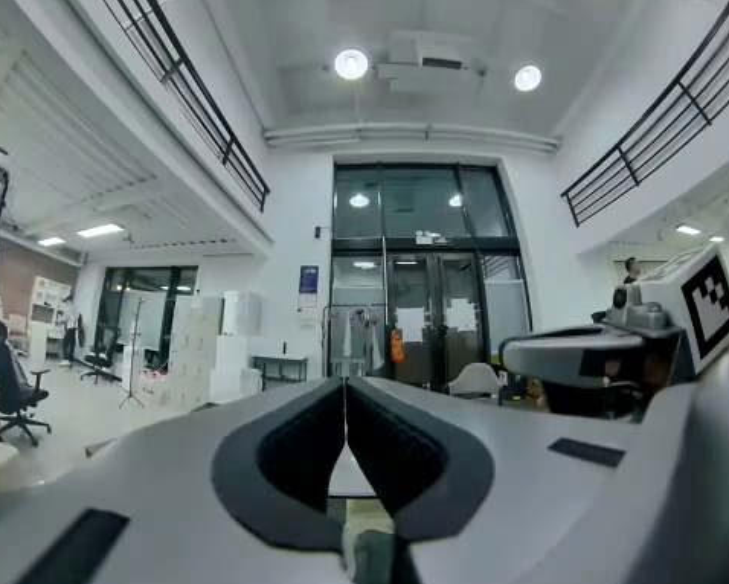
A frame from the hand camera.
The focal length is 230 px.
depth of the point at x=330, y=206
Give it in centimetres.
That's 377.2 cm.
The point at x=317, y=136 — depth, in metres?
3.742 m or so.
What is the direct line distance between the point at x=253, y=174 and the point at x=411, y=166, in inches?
I'd say 122.2 in.
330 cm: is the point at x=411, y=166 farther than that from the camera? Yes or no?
yes
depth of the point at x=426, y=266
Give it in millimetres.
I'd say 3863 mm.
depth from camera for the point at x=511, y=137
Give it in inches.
Somewhere near 146.2 in.
